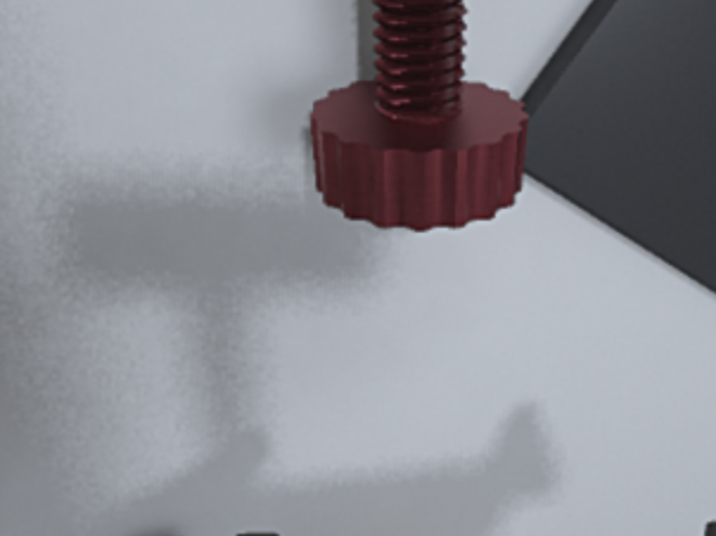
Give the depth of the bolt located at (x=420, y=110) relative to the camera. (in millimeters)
157 mm
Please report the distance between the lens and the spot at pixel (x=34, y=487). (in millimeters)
235 mm
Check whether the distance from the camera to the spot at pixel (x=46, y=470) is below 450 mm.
yes
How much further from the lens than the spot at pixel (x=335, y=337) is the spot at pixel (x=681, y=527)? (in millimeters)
84 mm
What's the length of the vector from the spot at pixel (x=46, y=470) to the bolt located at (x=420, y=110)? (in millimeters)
161 mm
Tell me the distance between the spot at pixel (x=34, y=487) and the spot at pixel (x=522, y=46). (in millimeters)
192 mm
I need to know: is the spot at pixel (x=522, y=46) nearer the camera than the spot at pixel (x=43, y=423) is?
yes
